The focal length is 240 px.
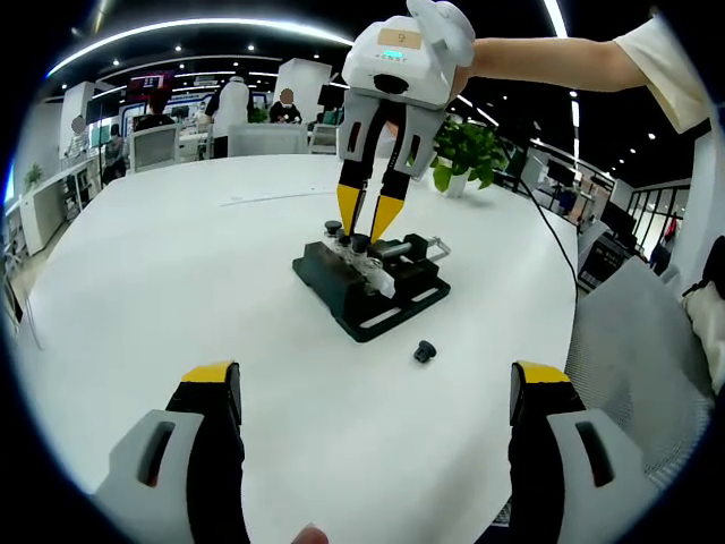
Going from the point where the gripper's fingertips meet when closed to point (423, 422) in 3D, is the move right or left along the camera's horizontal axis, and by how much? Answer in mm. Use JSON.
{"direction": "right", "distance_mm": 34}

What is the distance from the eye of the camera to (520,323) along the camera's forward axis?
262 millimetres

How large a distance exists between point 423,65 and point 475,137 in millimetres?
710

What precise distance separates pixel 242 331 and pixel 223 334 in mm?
19

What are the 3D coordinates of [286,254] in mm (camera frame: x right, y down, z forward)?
(-113, -10, 304)

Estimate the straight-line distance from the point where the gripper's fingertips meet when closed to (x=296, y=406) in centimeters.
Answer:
7.4

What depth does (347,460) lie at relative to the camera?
0.368 ft

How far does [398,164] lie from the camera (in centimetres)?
18.3

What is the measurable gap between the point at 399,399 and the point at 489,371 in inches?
3.86

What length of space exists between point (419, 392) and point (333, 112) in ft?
13.291

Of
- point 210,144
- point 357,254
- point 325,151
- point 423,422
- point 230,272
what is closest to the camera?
point 423,422

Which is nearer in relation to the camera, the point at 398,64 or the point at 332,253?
the point at 398,64

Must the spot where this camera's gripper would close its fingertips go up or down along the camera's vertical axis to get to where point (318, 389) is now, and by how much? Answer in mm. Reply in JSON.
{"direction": "down", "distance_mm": 35}

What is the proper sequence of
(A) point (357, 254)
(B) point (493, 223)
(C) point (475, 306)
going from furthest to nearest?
(B) point (493, 223), (C) point (475, 306), (A) point (357, 254)

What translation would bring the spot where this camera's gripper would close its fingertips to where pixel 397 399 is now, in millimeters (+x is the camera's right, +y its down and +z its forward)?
(16, 45, 44)

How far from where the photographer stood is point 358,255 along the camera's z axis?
0.227m

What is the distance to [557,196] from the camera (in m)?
3.715

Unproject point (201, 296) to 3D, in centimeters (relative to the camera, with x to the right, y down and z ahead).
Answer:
(-17.9, 3.6, 20.3)

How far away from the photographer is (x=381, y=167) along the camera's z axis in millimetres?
1042

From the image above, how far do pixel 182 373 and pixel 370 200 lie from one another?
0.530 meters

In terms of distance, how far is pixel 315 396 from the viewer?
0.493 ft

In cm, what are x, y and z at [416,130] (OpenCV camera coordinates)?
(3.6, -10.5, 17.0)

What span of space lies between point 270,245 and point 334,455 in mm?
274

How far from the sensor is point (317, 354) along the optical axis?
184mm

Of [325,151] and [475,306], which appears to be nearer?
[475,306]

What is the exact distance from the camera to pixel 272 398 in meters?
0.140

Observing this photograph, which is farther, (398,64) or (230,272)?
(230,272)
